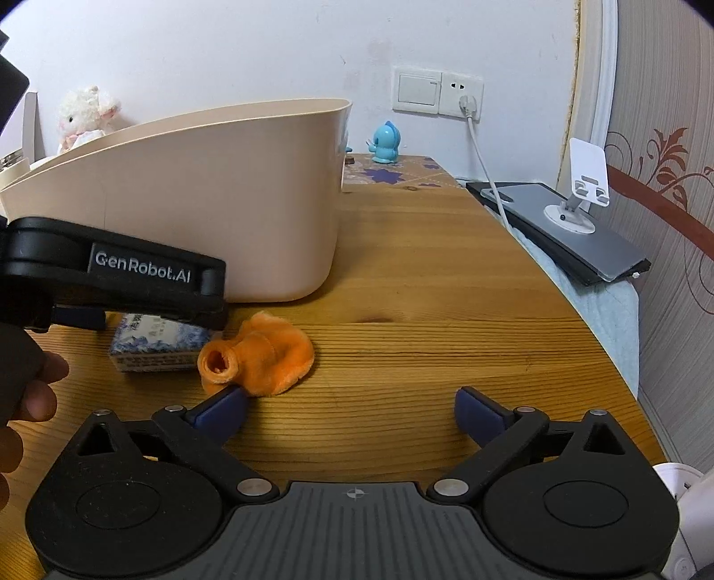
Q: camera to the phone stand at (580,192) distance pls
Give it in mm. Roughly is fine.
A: 388
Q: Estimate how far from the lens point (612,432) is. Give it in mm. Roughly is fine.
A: 67
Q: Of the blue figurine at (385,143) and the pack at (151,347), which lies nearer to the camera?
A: pack
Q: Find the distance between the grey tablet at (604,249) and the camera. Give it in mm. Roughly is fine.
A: 405
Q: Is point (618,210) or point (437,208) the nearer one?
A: point (437,208)
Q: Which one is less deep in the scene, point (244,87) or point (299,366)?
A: point (299,366)
